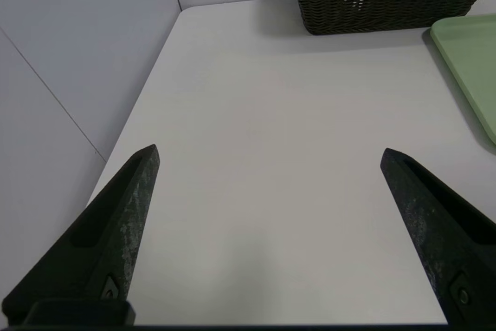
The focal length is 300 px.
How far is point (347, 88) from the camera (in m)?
0.384
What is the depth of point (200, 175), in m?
0.326
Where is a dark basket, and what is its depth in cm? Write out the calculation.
Pixel: (380, 15)
Endpoints: (301, 15), (460, 15)
Apparent size = 460 - 301 = 159 px
Actual size: about 23.0 cm
Depth = focal length * actual size / apparent size = 300 * 23.0 / 159 = 43.4 cm
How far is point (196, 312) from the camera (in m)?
0.238
